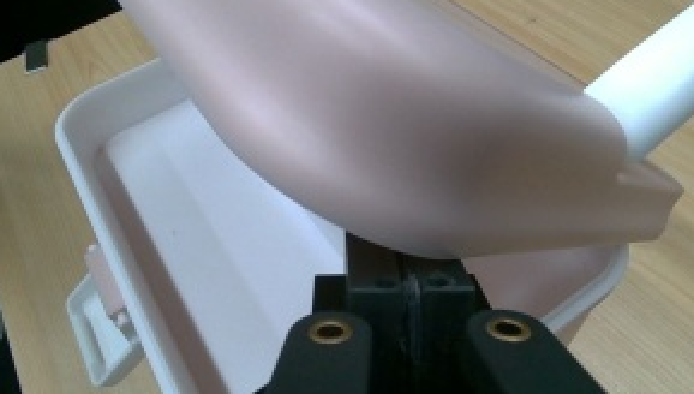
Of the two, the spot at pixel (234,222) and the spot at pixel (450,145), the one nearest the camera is the spot at pixel (450,145).
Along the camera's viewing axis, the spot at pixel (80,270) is 0.35 m out.
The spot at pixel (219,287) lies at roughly 0.21 m from the camera.
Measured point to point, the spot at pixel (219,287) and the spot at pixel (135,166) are 0.09 m apart.
